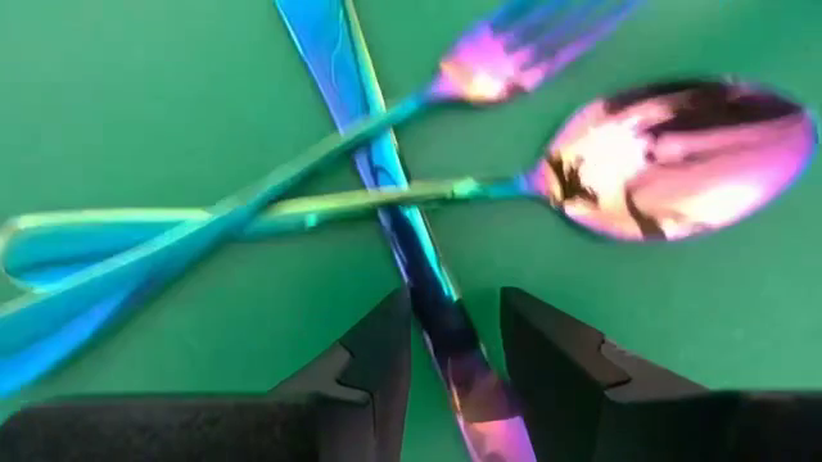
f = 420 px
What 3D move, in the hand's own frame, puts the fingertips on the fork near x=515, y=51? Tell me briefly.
Shift 0.7 in to the right, 2.4 in up and 1.1 in forward.
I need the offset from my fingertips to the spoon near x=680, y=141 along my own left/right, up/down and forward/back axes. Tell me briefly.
You'd move 2.1 in to the right, 1.6 in up and 0.3 in forward.
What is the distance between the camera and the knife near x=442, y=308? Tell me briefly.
4.1 in from the camera.
